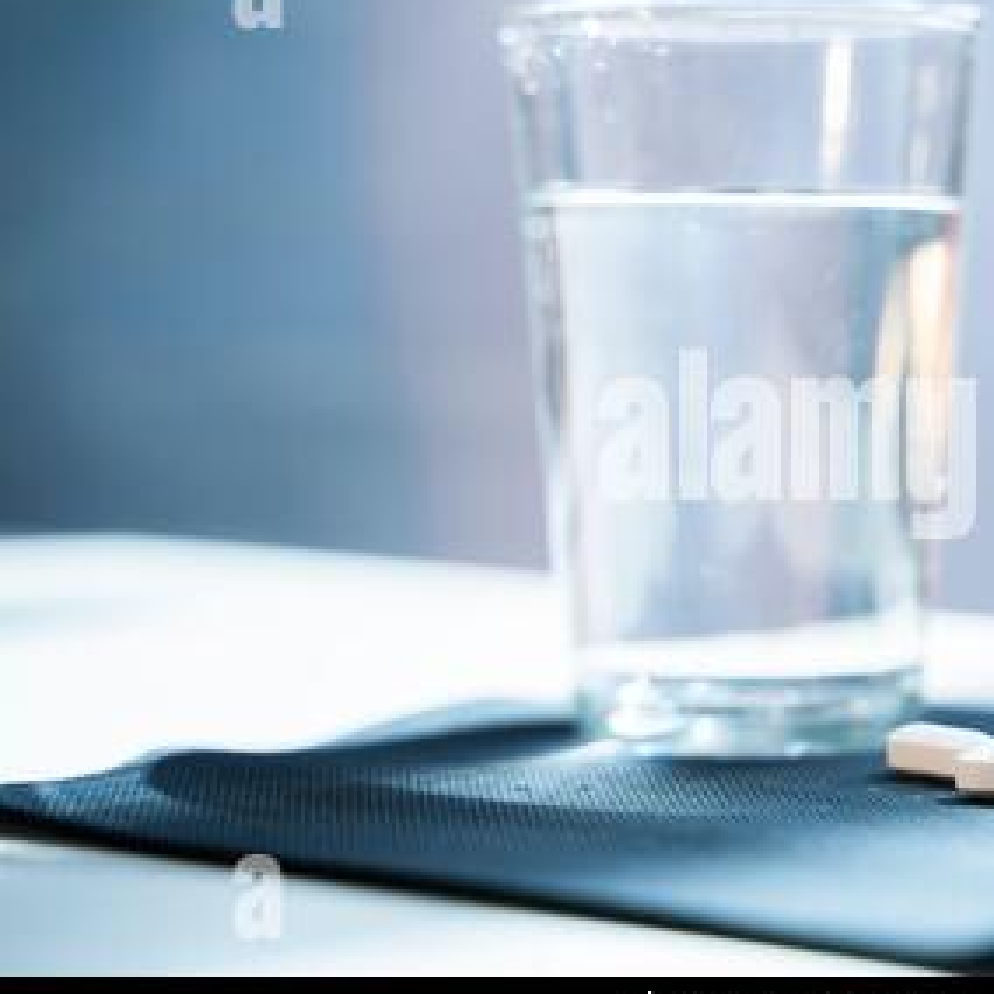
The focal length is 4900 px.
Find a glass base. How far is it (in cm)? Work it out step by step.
Pixel: (750, 712)
Opposite edges: (582, 715), (918, 705)
Apparent size = √((918 − 582)² + (715 − 705)²) = 336 px
Actual size ≈ 4.5 cm
Depth = focal length × actual size ÷ apparent size = 4900 × 4.5 ÷ 336 = 65.6 cm
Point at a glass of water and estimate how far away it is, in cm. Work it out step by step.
Pixel: (747, 355)
Opposite edges: (733, 5), (754, 754)
Apparent size = √((754 − 733)² + (754 − 5)²) = 749 px
Actual size ≈ 10.2 cm
Depth = focal length × actual size ÷ apparent size = 4900 × 10.2 ÷ 749 = 66.7 cm
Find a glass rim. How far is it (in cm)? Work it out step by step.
Pixel: (750, 15)
Opposite edges: (505, 12), (981, 15)
Apparent size = √((981 − 505)² + (15 − 12)²) = 476 px
Actual size ≈ 6.5 cm
Depth = focal length × actual size ÷ apparent size = 4900 × 6.5 ÷ 476 = 66.9 cm
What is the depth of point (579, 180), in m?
0.67
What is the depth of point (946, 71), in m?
0.67
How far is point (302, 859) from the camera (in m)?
0.57
